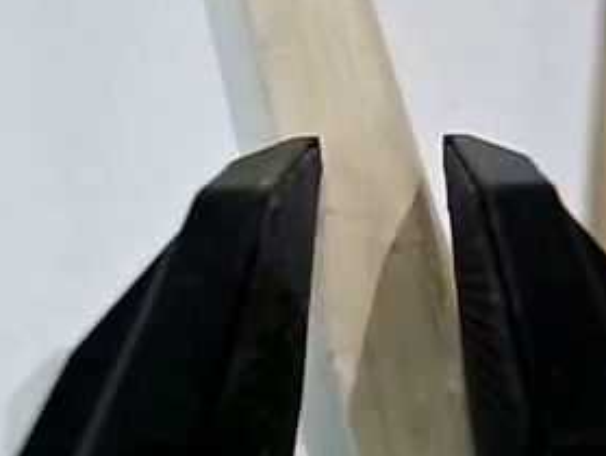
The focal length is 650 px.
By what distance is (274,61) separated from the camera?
4.25 inches

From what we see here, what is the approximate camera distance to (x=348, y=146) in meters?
0.10

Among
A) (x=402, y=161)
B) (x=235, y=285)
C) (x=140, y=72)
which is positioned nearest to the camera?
(x=235, y=285)

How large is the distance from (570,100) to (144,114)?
0.08 metres

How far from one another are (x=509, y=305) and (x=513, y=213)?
0.01 m

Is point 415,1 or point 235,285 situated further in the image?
point 415,1

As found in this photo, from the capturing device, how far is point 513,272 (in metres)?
0.06

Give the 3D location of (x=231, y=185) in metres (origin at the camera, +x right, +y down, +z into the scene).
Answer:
(-0.008, -0.005, 0.081)

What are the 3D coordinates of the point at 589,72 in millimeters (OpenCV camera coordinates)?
(59, -32, 125)

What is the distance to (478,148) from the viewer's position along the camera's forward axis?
89mm

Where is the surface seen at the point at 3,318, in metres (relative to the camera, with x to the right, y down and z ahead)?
(-0.050, 0.014, 0.127)

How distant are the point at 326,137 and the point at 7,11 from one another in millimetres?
73

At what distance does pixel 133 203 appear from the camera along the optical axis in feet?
0.42

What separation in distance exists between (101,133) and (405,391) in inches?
2.97

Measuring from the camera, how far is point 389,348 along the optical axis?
0.10 metres

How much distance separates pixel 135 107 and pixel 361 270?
2.35 inches

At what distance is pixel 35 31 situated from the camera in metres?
0.13

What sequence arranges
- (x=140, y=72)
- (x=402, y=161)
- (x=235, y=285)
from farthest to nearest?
1. (x=140, y=72)
2. (x=402, y=161)
3. (x=235, y=285)

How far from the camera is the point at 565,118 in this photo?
0.408 feet

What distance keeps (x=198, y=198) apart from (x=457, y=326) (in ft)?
0.13

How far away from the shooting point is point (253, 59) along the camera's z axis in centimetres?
13.2
